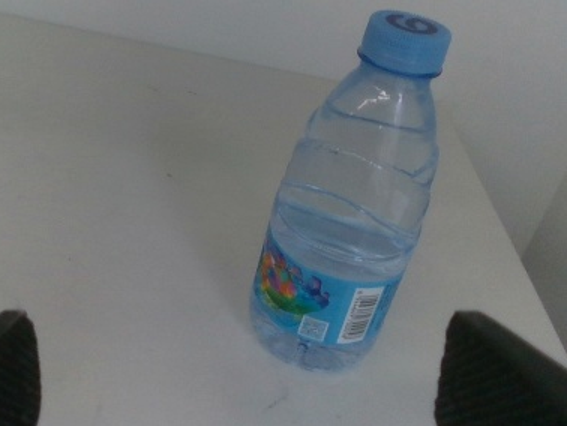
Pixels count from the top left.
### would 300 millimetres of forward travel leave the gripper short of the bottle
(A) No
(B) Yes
A

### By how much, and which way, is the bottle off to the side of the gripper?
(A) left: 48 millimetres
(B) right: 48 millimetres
B

